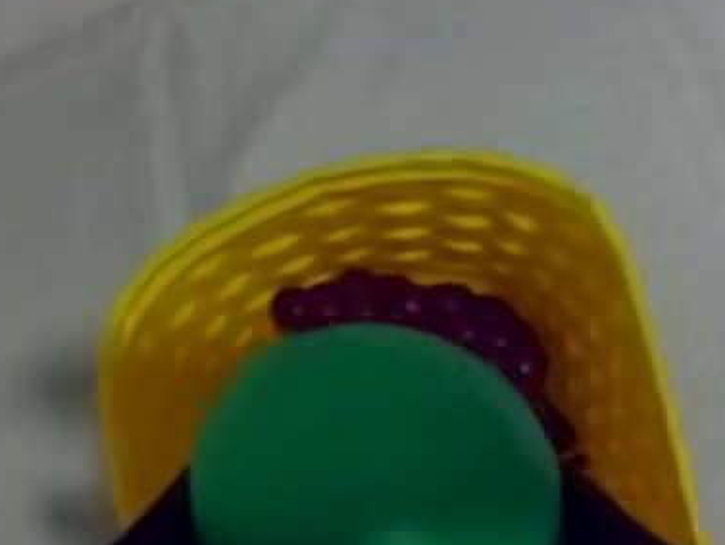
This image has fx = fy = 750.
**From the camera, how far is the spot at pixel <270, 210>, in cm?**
27.6 centimetres

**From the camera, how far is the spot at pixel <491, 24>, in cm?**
37.8 centimetres

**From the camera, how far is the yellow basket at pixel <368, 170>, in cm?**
27.1 centimetres

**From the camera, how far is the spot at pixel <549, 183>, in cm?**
25.3 centimetres

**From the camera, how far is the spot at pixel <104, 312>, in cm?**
38.7 centimetres

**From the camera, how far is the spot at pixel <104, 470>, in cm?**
36.8 centimetres

